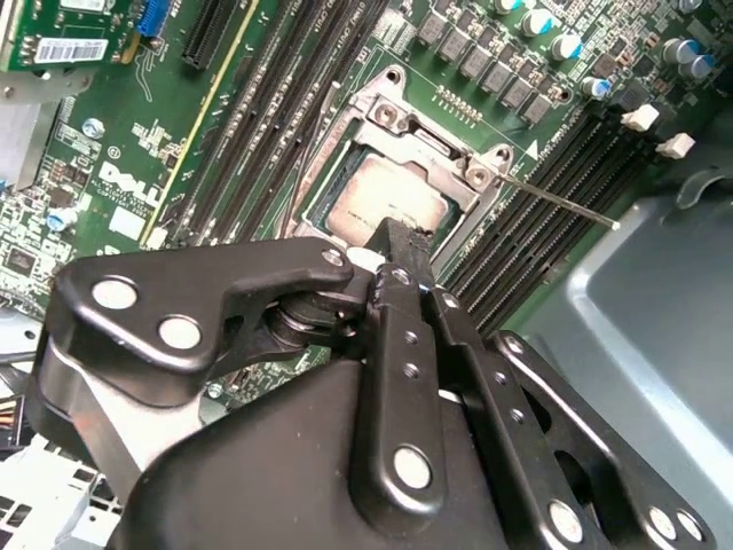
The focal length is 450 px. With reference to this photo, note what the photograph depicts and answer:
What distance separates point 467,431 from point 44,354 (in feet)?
0.242

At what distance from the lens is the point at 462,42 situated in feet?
0.541

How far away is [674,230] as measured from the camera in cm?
18.2

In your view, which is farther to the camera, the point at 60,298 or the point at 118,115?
the point at 118,115

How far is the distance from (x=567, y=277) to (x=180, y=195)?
0.178 metres

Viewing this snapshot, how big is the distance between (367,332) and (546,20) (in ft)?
0.447

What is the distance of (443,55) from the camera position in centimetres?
17.0

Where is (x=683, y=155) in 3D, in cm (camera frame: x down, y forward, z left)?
(-4.5, 17.2, -12.2)

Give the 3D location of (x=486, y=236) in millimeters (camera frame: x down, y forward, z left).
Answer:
(-16, 205, -55)

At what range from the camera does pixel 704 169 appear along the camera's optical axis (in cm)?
17.8

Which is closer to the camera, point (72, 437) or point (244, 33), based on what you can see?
point (72, 437)

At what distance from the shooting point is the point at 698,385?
0.467 ft

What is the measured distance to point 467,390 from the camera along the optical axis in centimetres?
9.4

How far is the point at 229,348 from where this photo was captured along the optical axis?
0.319 ft

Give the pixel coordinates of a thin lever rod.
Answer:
(589, 213)

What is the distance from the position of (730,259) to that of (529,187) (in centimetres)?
7.3

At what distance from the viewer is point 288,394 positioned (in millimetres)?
74

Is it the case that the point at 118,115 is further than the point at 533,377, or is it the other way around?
the point at 118,115
